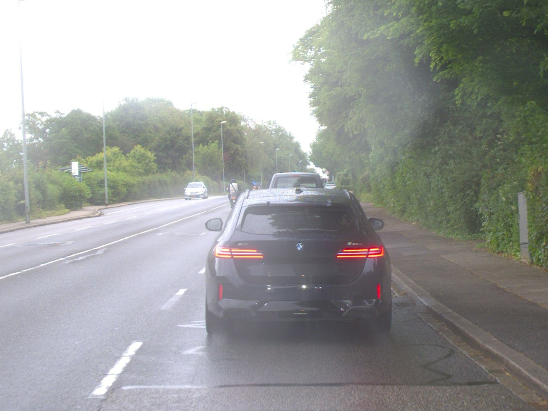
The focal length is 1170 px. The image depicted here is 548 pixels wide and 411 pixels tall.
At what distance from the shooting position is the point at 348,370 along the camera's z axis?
10681 millimetres

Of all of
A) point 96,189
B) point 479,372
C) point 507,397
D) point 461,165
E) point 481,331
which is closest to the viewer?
point 507,397

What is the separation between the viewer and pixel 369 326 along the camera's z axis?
1071 centimetres

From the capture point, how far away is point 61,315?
45.9 feet

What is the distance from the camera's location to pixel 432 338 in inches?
426

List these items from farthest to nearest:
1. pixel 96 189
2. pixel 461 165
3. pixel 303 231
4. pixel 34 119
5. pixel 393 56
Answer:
pixel 96 189, pixel 34 119, pixel 393 56, pixel 461 165, pixel 303 231

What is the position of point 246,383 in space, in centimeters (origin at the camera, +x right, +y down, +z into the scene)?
(-25, 159, 1061)

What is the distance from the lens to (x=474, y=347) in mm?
11173

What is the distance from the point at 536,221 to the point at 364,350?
8.53 meters

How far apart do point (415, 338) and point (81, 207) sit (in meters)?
59.1

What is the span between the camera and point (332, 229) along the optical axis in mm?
10773

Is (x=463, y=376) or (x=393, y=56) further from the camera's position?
(x=393, y=56)

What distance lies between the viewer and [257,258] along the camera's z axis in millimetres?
10725

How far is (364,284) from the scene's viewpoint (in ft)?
35.4

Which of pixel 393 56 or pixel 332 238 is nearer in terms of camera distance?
pixel 332 238

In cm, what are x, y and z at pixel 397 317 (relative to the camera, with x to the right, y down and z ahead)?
(113, 102, 1072)

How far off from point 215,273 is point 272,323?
0.69 meters

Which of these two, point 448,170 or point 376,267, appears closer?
point 376,267

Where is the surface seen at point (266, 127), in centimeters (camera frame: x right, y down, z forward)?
(-7, -72, 1081)

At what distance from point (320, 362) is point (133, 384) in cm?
170

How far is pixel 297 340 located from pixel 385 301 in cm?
88

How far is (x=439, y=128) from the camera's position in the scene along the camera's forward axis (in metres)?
28.9

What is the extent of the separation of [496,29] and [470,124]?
861 cm
